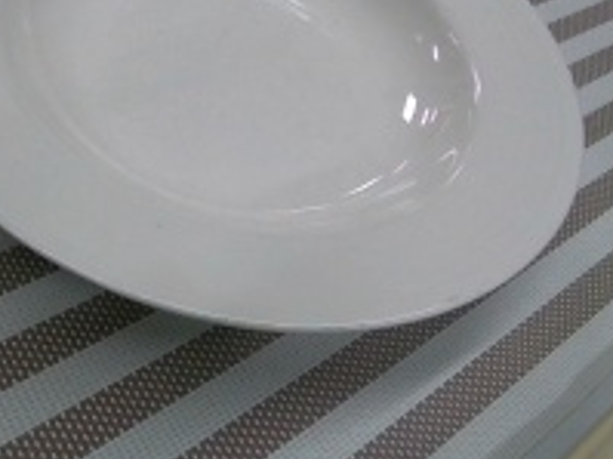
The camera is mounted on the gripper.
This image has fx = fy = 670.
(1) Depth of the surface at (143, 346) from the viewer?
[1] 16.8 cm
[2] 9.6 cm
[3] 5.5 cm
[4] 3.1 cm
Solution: [1] 16.8 cm
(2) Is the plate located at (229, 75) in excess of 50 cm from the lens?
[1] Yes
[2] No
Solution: [2] No
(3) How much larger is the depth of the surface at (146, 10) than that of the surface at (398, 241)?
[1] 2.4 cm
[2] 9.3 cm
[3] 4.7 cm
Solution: [3] 4.7 cm
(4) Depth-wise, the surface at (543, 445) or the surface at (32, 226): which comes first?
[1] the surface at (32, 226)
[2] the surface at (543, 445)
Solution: [1] the surface at (32, 226)
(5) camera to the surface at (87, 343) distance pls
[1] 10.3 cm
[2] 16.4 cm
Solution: [2] 16.4 cm
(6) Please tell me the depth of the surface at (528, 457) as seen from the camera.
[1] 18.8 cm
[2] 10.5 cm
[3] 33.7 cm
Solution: [1] 18.8 cm
